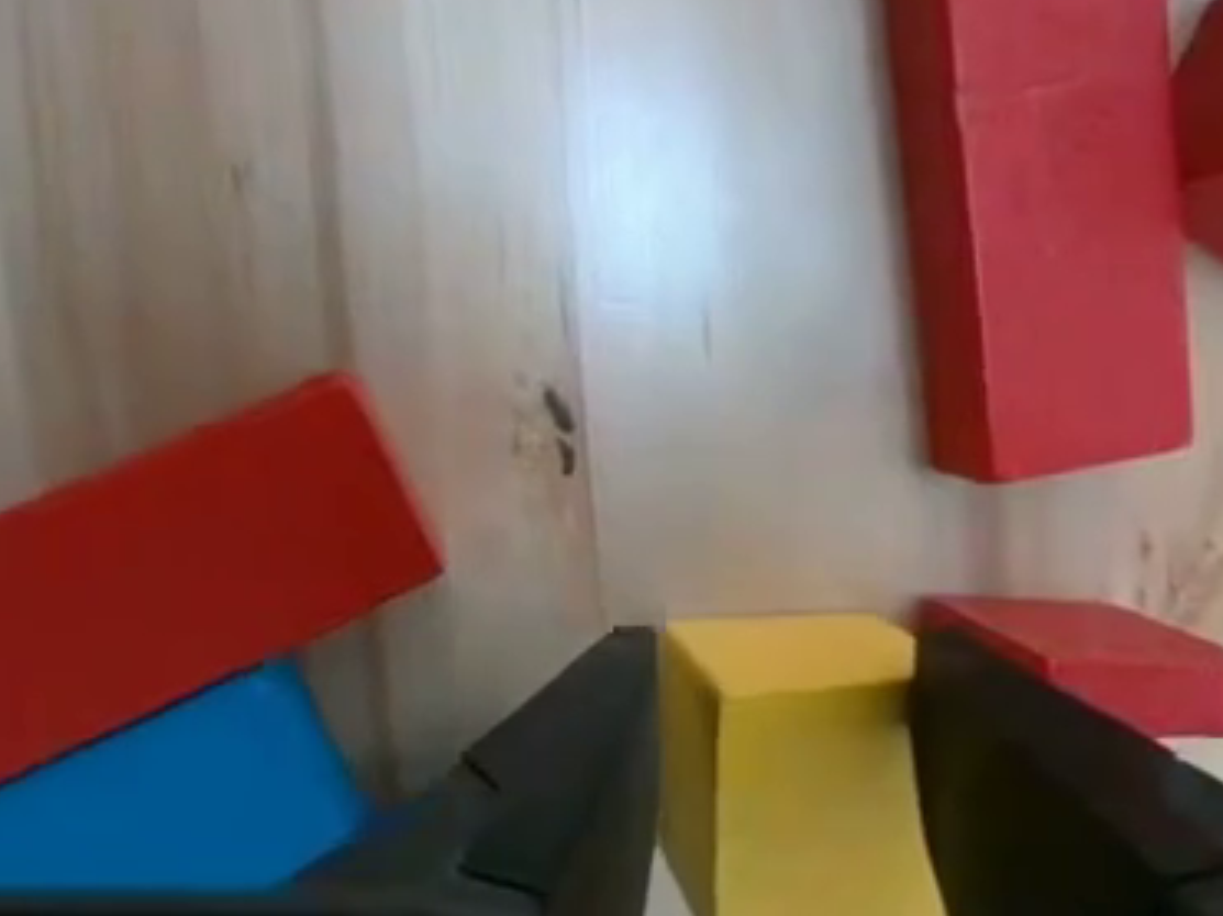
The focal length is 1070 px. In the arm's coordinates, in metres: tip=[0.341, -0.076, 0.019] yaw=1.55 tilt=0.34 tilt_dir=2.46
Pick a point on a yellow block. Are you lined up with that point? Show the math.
Yellow block: pixel (786, 805)
Going straight down, the gripper lands at: (786, 672)
Offset right in the image ≈ -0.002 m
Offset up in the image ≈ -0.011 m
Image right, in the arm's axes = (cos(yaw), sin(yaw)) = (cos(1.55), sin(1.55)) = (0.021, 1.000)
Image up, in the arm's axes = (-sin(yaw), cos(yaw)) = (-1.000, 0.021)
Move = offset right × image right + offset up × image up = -0.002 × (0.021, 1.000) + (-0.011) × (-1.000, 0.021) = (0.011, -0.002) m
New position = tip + move = (0.341, -0.076) + (0.011, -0.002) = (0.352, -0.078) m
Length of the move = √(0.011² + (-0.002)²) = 0.011 m
Lined up (within 0.02 m)? 0.011 < 0.02, so yes
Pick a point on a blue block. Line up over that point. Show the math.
Blue block: pixel (199, 802)
Going straight down, the gripper lands at: (786, 672)
Offset right in the image ≈ -0.060 m
Offset up in the image ≈ -0.015 m
Image right, in the arm's axes = (cos(yaw), sin(yaw)) = (cos(1.55), sin(1.55)) = (0.021, 1.000)
Image up, in the arm's axes = (-sin(yaw), cos(yaw)) = (-1.000, 0.021)
Move = offset right × image right + offset up × image up = -0.060 × (0.021, 1.000) + (-0.015) × (-1.000, 0.021) = (0.014, -0.060) m
New position = tip + move = (0.341, -0.076) + (0.014, -0.060) = (0.355, -0.136) m
Length of the move = √(0.014² + (-0.060)²) = 0.062 m
Lined up before the move (within 0.02 m)? 0.062 ≥ 0.02, so no
